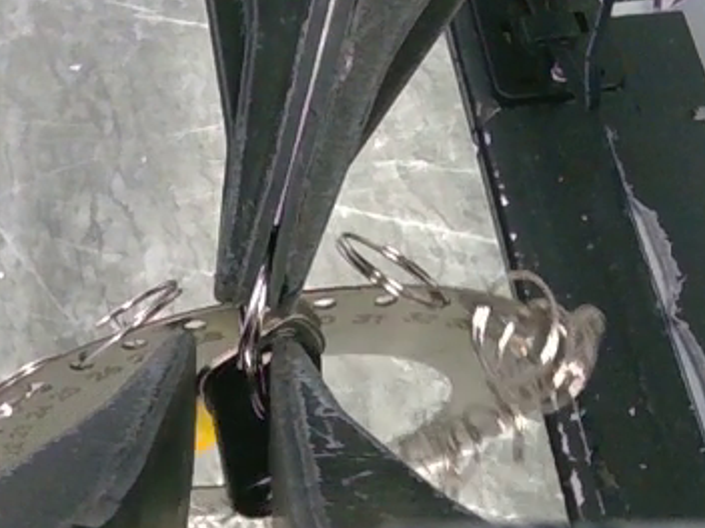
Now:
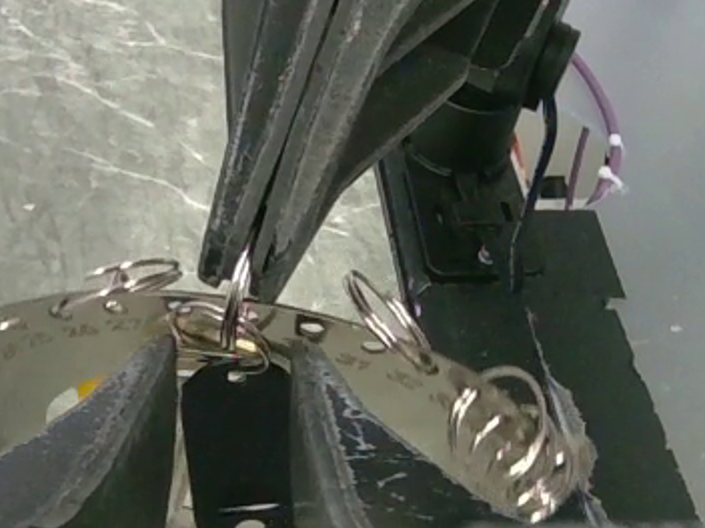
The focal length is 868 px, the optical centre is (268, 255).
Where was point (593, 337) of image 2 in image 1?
[681, 151]
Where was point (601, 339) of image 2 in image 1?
[690, 152]
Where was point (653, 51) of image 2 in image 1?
out of view
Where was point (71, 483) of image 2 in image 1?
on the gripper
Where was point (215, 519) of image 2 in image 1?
moved
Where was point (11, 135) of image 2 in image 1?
out of view
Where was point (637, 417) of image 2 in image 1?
out of view
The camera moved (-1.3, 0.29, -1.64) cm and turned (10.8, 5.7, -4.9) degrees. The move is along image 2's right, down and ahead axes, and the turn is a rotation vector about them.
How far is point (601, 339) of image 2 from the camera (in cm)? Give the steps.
Same point in image 1: (690, 152)
Lens distortion: small
With the camera's turn undone = (690, 152) rotated by (-10.8, -5.7, 4.9) degrees = (588, 348)
Disparity in x = 588 - 601 = -13 px
Pixels from centre = 588 - 268 = 320 px
Depth = (focal length · move right - pixels from centre · move ahead) / disparity = (868 · (-1.3) - 320 · (-1.64)) / (-13) = (-1128.4 - (-524.8)) / (-13) = -603.6 / (-13) = 46.4 cm
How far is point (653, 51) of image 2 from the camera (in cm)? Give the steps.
Same point in image 1: out of view, so can't triangulate
Estimated depth ≈ 63.2 cm
